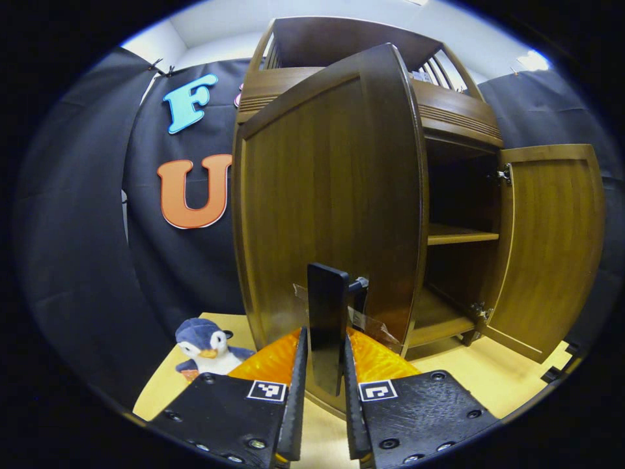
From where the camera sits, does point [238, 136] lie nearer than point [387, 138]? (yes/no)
no
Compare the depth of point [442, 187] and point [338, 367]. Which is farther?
point [442, 187]
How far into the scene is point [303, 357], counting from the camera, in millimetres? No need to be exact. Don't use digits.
one hundred millimetres
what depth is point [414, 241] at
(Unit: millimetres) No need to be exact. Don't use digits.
one hundred fourteen millimetres
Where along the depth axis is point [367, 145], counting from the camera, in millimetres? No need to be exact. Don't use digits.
one hundred thirty millimetres
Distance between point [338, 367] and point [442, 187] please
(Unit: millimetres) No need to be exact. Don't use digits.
six hundred thirty-nine millimetres
